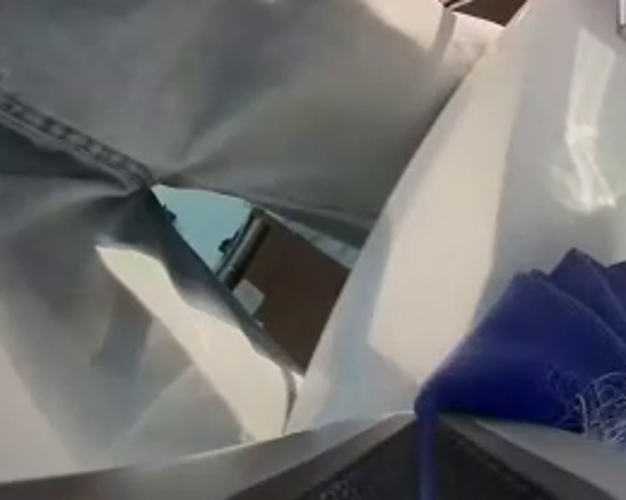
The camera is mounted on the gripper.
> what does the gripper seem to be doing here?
Probably handling pale fabric or sheeting
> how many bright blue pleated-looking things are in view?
Just one
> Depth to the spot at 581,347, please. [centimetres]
~8.9 centimetres
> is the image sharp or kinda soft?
It's fairly soft and blurry, with little fine detail.
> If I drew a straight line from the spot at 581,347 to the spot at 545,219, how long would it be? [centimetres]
~7.0 centimetres
